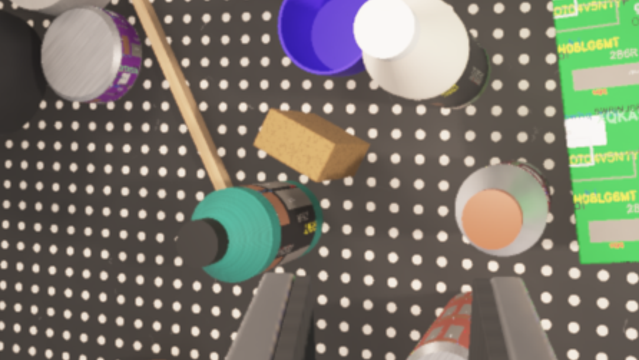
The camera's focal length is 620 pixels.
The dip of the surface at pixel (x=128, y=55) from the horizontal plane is 89 degrees.
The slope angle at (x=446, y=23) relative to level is 66 degrees.
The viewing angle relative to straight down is 22 degrees.
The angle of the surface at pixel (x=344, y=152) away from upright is 0 degrees.
